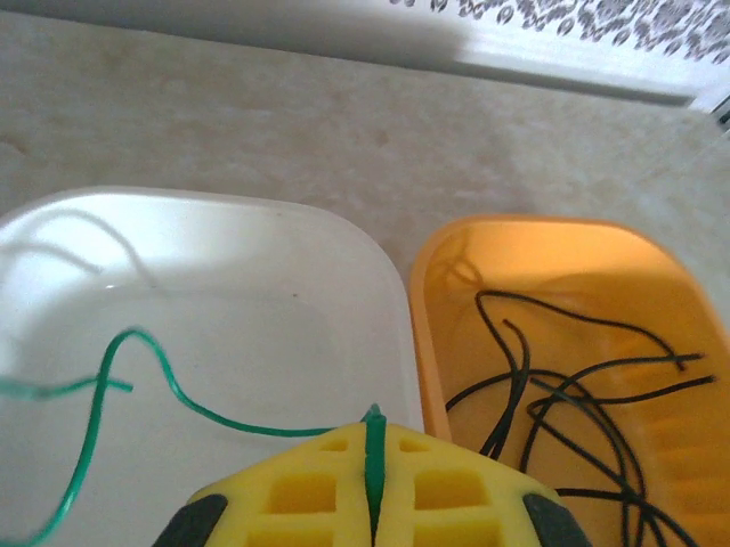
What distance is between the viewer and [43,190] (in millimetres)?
241

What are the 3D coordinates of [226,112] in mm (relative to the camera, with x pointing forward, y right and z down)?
(299, -93, -111)

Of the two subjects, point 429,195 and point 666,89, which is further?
point 666,89

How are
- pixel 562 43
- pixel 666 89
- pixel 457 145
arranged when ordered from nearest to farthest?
pixel 457 145 < pixel 562 43 < pixel 666 89

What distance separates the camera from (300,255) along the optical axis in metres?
0.214

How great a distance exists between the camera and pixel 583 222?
0.761 ft

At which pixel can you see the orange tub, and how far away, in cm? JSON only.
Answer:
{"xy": [548, 256], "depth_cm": 24.9}

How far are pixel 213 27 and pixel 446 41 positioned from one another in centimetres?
19.1

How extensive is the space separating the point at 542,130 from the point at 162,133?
0.293 meters

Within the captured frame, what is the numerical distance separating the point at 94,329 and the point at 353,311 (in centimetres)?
12.1

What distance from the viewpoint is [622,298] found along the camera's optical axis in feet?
0.854

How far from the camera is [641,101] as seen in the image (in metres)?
0.465

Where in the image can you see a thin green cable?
(175,389)

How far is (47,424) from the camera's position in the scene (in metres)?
0.184

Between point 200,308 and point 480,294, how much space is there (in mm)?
157

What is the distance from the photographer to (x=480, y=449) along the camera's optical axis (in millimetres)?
218

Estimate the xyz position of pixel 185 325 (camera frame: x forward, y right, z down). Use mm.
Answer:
(221, -89, 23)

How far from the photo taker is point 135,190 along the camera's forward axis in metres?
0.179

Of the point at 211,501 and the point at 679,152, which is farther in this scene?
the point at 679,152
